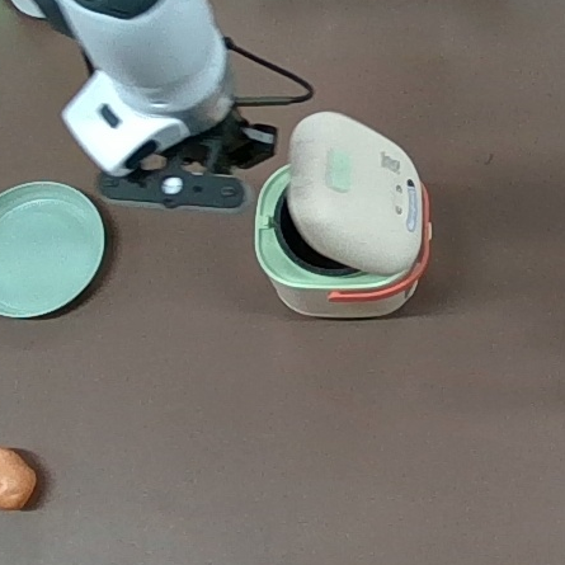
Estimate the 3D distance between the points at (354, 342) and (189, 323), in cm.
22.4
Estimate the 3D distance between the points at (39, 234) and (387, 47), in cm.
56.7
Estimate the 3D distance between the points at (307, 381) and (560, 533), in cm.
36.7
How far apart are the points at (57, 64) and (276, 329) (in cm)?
54.6
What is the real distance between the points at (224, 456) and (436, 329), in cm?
31.8
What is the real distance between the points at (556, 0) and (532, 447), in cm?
68.7
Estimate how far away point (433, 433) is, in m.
1.060
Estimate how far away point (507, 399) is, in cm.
107.5
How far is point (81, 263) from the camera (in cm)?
115.0
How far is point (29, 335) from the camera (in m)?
1.120
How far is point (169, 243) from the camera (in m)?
1.162
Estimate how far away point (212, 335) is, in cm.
111.6
